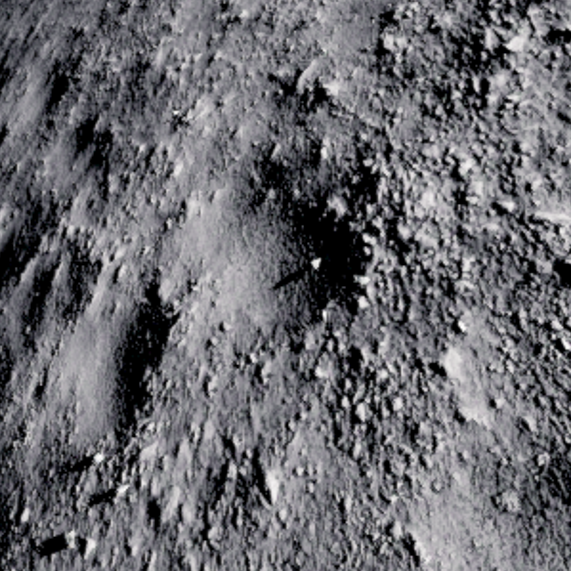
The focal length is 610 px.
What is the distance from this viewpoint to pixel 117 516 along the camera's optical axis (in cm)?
257

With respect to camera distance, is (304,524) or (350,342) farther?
(350,342)

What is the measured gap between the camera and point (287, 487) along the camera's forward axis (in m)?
2.17

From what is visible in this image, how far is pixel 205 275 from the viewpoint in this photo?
9.44 ft

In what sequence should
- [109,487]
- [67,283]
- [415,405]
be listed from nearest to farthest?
[415,405] → [109,487] → [67,283]

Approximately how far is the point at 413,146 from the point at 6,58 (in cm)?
717

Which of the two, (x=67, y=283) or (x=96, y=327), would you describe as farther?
(x=67, y=283)

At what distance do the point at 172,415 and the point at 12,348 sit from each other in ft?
5.15

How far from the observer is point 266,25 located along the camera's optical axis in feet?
11.6

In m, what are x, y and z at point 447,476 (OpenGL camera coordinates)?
(0.44, -0.51, -1.87)

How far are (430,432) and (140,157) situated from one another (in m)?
2.58

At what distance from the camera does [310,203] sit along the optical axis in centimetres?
266

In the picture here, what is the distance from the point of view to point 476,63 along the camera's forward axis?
2.41 meters

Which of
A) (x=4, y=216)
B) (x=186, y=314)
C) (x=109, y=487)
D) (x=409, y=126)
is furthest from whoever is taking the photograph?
(x=4, y=216)

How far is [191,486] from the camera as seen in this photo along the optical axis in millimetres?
2413

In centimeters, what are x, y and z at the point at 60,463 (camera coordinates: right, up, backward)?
(-104, -78, -293)

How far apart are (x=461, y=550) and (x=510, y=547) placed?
0.13 m

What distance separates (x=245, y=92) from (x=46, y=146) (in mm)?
2388

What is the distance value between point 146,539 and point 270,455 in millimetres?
604

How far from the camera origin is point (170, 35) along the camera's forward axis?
14.3ft

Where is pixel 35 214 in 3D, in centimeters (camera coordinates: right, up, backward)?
(-186, 53, -438)

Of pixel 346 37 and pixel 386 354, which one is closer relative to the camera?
pixel 386 354

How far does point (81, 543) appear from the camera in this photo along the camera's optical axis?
2.62 meters
